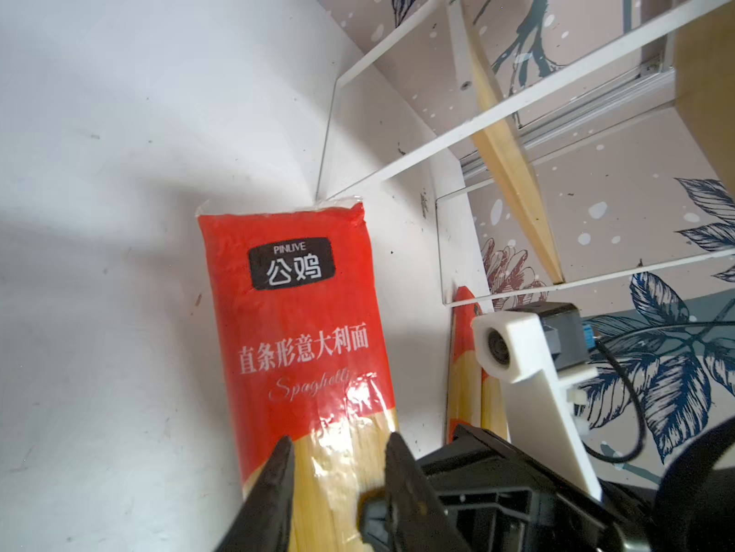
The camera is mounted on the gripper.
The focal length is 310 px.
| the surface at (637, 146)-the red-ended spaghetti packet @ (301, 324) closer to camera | The red-ended spaghetti packet @ (301, 324) |
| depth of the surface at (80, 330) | 14 centimeters |
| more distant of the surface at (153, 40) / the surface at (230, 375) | The surface at (153, 40) |
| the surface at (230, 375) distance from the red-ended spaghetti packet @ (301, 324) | 4 centimeters |
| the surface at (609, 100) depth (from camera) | 71 centimeters |
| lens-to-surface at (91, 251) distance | 15 centimeters |
